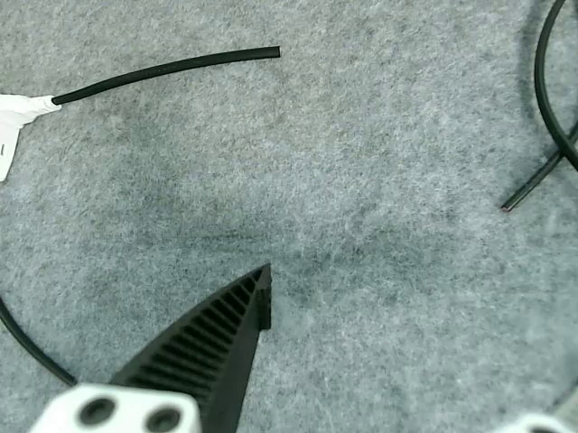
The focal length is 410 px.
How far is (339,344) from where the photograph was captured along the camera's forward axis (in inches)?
6.51

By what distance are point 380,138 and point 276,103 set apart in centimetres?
5.4

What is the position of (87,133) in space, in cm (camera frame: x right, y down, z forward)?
(-11.1, -4.6, 22.7)

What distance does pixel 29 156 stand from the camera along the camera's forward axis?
0.773ft

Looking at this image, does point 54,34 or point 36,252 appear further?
point 54,34

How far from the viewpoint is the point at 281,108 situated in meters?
0.196

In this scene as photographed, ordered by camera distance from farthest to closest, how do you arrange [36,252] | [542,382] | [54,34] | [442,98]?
[54,34] > [36,252] > [442,98] > [542,382]

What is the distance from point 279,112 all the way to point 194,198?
59mm

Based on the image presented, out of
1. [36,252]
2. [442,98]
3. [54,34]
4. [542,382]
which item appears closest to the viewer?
[542,382]

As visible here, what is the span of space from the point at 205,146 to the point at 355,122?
0.245 ft

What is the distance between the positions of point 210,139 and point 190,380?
0.140 meters

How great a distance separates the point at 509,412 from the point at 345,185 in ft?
0.342

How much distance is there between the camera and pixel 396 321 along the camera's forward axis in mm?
161

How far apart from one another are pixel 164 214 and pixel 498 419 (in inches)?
6.47

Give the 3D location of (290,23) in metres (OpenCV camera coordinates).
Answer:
(0.001, -0.097, 0.205)

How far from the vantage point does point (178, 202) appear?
202mm

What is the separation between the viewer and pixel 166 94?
21.7cm

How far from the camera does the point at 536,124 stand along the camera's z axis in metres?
0.163

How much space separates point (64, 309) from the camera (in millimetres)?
207

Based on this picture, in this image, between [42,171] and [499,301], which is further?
[42,171]

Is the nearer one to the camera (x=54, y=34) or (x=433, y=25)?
(x=433, y=25)

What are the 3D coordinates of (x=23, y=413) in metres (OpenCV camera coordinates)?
(-0.132, 0.098, 0.202)

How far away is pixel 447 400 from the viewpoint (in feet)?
0.489
